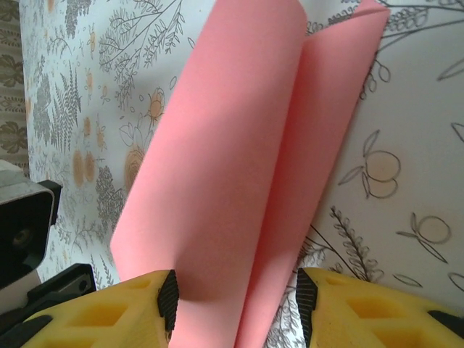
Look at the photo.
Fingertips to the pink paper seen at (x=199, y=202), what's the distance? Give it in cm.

3 centimeters

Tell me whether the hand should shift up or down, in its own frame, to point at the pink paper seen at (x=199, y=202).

up

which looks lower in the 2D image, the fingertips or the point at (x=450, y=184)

the fingertips

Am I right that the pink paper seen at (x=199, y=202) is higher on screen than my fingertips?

yes

